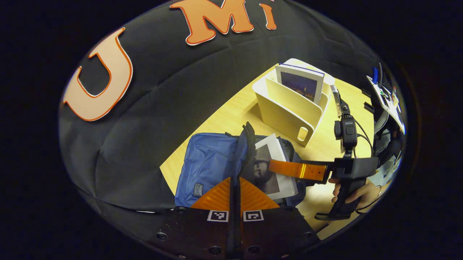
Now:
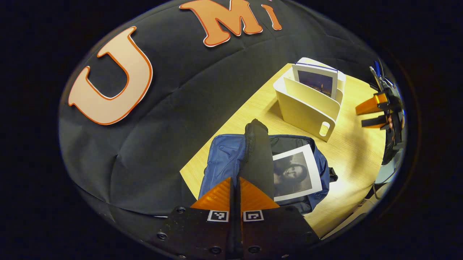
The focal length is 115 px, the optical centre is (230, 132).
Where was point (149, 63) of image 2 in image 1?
[130, 63]
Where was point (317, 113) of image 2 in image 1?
[295, 117]
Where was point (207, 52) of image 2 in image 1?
[188, 50]
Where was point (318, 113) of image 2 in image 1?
[296, 118]
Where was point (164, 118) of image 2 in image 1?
[142, 115]
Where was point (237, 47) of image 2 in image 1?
[222, 46]
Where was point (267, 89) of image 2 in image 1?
[250, 89]
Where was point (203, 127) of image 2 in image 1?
[181, 125]
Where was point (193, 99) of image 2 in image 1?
[171, 97]
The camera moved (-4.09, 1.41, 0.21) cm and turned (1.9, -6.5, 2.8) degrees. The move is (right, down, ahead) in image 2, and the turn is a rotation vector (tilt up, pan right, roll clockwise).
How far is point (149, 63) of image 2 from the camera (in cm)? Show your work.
Same point in image 1: (130, 63)
Lens distortion: too large to triangulate
Depth ≈ 19.0 cm
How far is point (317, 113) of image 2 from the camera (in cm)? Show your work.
Same point in image 1: (295, 117)
Lens distortion: too large to triangulate
Depth ≈ 25.1 cm
